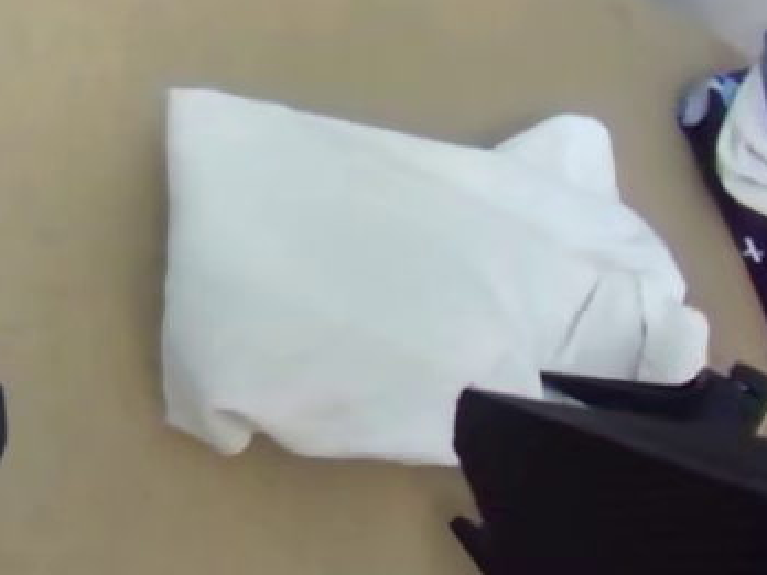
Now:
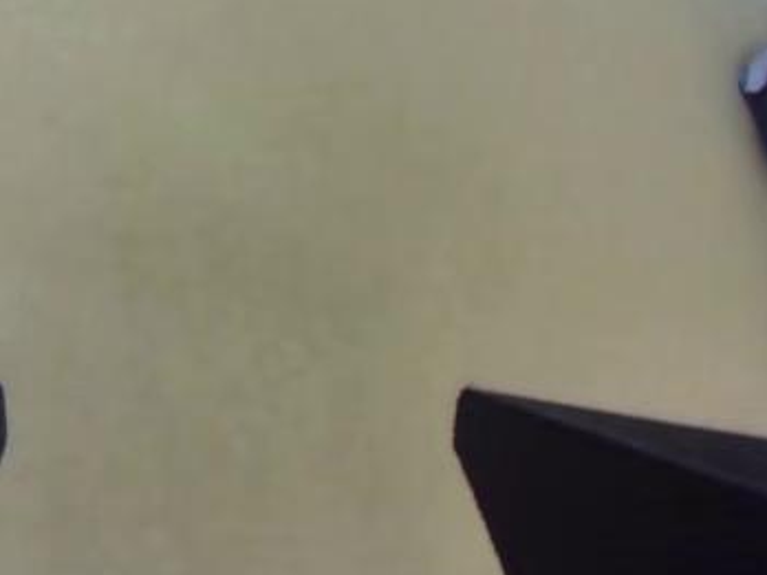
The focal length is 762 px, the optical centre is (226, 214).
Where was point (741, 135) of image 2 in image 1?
[680, 168]
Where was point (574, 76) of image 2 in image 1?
[510, 110]
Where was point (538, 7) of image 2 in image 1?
[476, 44]
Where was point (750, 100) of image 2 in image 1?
[688, 133]
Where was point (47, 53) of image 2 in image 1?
out of view
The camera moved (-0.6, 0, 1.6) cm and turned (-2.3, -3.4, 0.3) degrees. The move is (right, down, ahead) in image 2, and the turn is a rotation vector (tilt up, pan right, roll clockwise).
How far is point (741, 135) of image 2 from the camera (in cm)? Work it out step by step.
In image 1: (680, 168)
Lens distortion: too large to triangulate
Estimated depth: about 52.3 cm
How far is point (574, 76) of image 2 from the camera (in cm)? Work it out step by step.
In image 1: (510, 110)
Lens distortion: too large to triangulate
Estimated depth: about 43.7 cm
